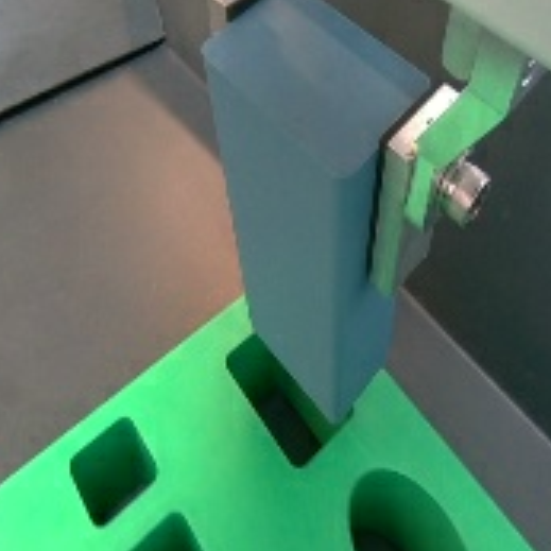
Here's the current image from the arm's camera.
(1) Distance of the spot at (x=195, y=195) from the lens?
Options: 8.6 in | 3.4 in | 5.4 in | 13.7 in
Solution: 13.7 in
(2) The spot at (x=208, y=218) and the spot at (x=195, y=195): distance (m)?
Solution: 0.019 m.
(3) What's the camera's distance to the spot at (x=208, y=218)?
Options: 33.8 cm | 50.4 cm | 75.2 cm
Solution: 33.8 cm
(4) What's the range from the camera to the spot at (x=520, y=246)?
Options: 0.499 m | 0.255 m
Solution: 0.255 m
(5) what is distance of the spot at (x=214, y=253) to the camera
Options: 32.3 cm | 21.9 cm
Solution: 32.3 cm
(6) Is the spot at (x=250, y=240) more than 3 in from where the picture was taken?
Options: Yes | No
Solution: Yes
